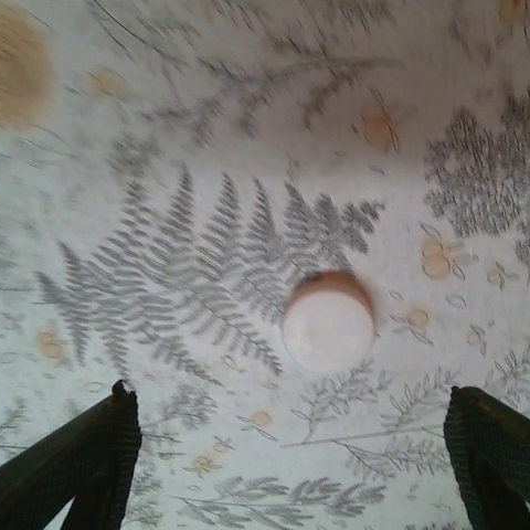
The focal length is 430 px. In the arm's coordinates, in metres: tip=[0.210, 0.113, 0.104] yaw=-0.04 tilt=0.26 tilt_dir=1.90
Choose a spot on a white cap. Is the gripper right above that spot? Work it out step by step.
White cap: pixel (328, 320)
Going straight down, the gripper lands at: (311, 301)
Error right in the picture ≈ 0.007 m
Error up in the picture ≈ -0.008 m
Picture right, in the arm's axes = (cos(yaw), sin(yaw)) = (cos(-0.04), sin(-0.04)) = (0.999, -0.040)
Picture up, in the arm's axes = (-sin(yaw), cos(yaw)) = (0.040, 0.999)
Move = error right · picture right + error up · picture up = 0.007 · (0.999, -0.040) + (-0.008) · (0.040, 0.999) = (0.007, -0.008) m
Target = tip + move = (0.210, 0.113) + (0.007, -0.008) = (0.217, 0.105) m
Length of the move = √(0.007² + (-0.008)²) = 0.011 m
Lined up (within 0.02 m)? 0.011 < 0.02, so yes
